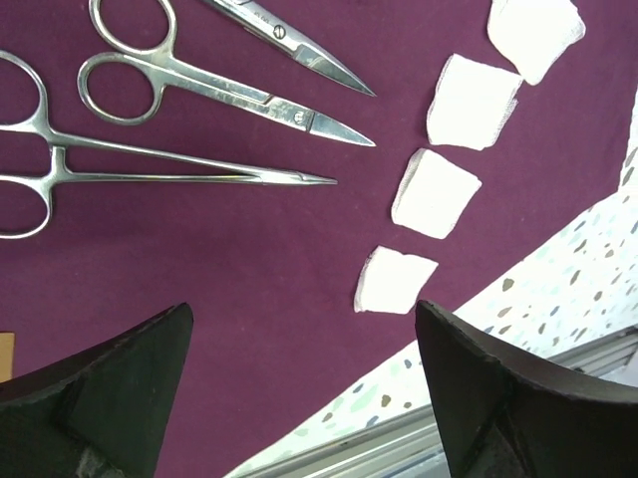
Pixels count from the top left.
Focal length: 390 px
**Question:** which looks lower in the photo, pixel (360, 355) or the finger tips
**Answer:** Pixel (360, 355) is lower in the photo.

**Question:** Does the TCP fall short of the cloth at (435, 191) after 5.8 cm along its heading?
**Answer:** Yes.

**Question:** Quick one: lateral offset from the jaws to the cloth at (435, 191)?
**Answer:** Approximately 8.0 cm right.

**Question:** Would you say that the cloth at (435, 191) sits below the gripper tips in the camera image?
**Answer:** No.

